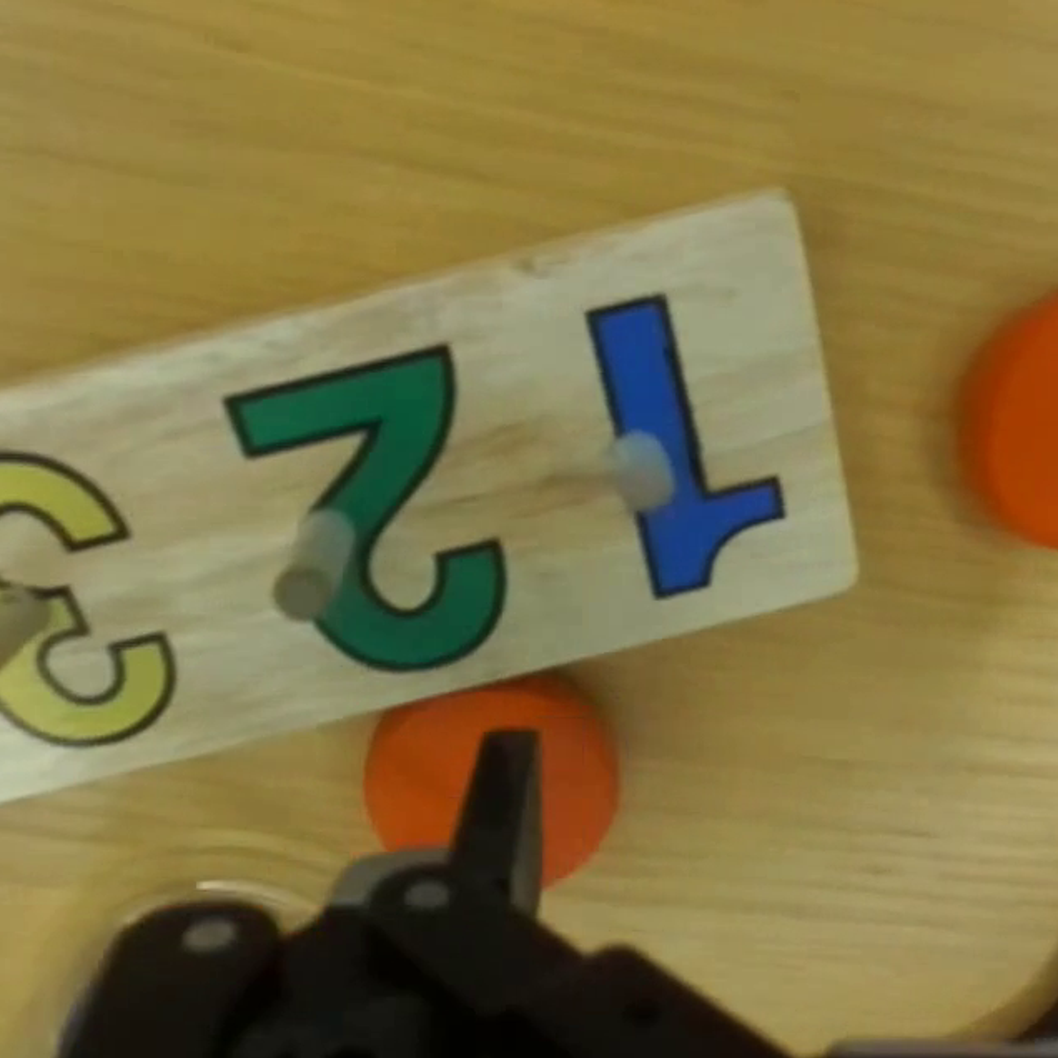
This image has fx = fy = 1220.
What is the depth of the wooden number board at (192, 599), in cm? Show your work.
Physical size ≈ 5.5 cm
Opposite edges: (131, 354), (229, 745)
Size in pixels = √((229 - 131)² + (745 - 354)²) = 403 px
Depth = focal length · physical size / size in pixels = 1220 · 5.5 / 403 = 16.7 cm
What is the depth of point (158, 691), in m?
0.167
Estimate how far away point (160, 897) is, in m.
0.191
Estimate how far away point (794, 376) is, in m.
0.158
